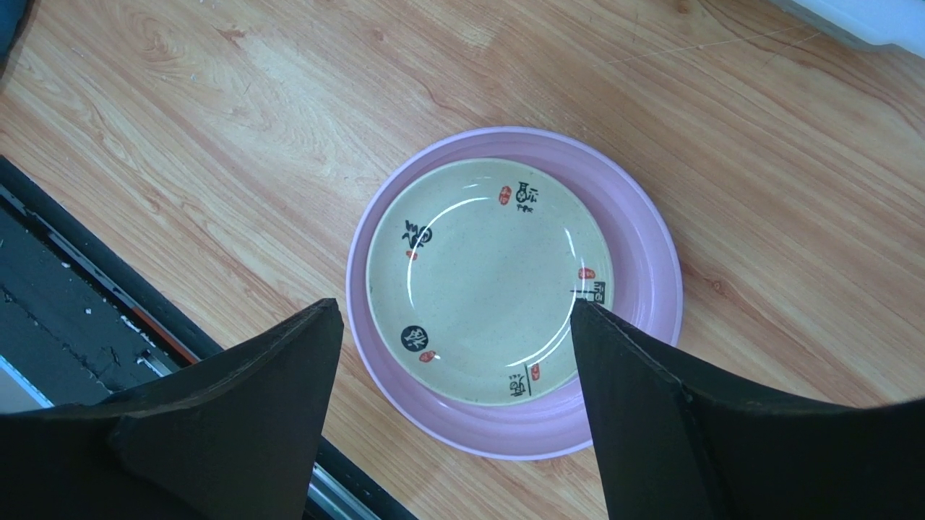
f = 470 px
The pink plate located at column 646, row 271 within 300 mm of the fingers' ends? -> yes
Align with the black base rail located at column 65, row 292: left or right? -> left
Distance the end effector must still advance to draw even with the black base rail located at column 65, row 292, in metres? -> around 0.145 m
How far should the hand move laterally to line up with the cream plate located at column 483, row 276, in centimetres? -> right 1.8 cm
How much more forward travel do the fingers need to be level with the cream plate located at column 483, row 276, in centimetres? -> around 9.8 cm
